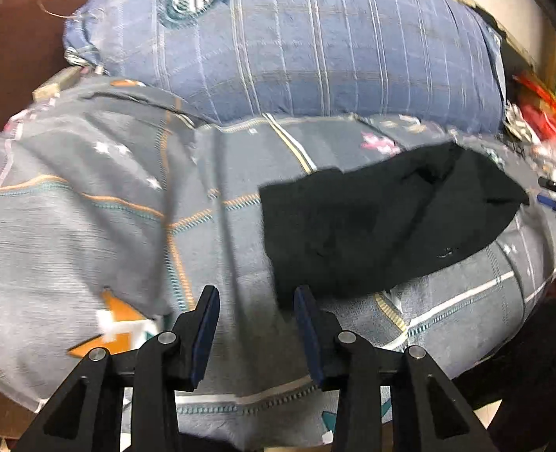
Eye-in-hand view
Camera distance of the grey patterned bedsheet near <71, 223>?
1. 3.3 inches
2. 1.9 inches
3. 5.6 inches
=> 3
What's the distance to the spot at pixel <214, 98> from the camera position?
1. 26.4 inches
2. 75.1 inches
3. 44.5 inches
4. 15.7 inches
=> 4
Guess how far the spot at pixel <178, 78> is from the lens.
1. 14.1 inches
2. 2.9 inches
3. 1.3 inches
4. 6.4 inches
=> 1
